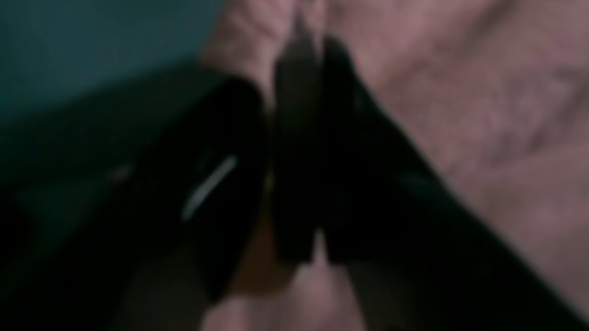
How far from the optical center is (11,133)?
0.466 feet

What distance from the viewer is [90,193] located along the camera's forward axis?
0.500 feet

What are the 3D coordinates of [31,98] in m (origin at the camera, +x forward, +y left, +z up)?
(0.142, 0.072, 0.018)

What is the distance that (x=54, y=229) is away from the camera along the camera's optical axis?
0.151 m

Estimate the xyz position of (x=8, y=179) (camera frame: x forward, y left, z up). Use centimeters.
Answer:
(14.4, 7.8, -0.4)

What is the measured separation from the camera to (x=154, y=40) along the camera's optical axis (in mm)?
149

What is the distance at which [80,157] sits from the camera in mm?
149

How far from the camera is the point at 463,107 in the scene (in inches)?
6.85

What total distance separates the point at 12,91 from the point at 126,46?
32 millimetres

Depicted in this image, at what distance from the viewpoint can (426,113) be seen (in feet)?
0.562

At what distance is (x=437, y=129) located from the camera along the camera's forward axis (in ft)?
0.565

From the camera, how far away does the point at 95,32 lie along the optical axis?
143 mm

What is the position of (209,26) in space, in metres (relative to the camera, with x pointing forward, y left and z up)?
(0.154, 0.026, 0.042)
